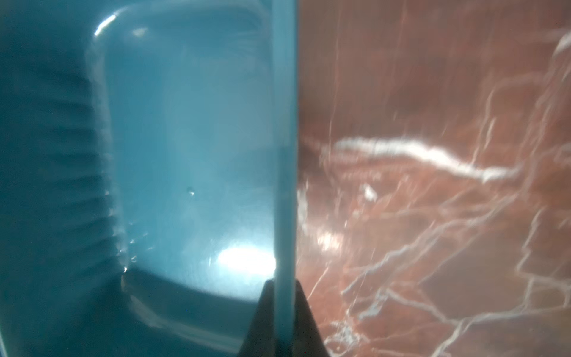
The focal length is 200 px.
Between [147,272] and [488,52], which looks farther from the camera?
[147,272]

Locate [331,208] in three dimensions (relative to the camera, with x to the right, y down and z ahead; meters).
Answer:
(0.042, 0.025, 0.164)

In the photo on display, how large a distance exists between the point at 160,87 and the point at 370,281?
227 mm

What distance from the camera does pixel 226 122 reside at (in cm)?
14.7

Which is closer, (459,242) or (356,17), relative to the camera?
(356,17)

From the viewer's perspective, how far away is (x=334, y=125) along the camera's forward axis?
0.484ft

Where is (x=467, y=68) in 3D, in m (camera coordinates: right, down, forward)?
(0.124, -0.067, 0.133)

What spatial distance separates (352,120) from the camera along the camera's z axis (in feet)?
0.478

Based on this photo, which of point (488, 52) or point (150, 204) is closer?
point (488, 52)

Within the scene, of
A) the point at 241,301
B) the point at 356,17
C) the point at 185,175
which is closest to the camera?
the point at 356,17

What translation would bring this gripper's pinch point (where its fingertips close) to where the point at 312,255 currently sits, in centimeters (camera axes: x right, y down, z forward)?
(2.7, 1.4, 8.1)

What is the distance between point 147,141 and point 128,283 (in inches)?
5.34

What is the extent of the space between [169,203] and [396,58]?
19.8 centimetres

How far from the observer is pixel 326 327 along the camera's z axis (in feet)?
0.639

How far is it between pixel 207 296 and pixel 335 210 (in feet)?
0.454

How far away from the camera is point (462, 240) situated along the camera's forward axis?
0.163 m

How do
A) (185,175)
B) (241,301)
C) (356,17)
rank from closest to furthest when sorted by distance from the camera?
(356,17) → (185,175) → (241,301)

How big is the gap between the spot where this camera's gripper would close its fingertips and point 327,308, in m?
0.123

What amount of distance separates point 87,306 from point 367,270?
24.1cm

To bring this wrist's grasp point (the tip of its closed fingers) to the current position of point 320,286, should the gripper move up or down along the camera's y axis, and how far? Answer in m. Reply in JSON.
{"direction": "down", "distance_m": 0.043}

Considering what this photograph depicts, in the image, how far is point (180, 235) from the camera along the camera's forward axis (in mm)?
175

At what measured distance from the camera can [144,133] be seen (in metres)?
0.159

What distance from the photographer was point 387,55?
0.134 metres

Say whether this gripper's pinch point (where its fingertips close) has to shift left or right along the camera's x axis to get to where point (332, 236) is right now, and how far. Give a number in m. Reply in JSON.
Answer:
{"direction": "right", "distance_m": 0.043}

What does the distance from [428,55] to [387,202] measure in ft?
0.322

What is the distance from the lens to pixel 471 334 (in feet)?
0.609

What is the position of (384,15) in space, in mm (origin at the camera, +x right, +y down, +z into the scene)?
(67, -96, 128)
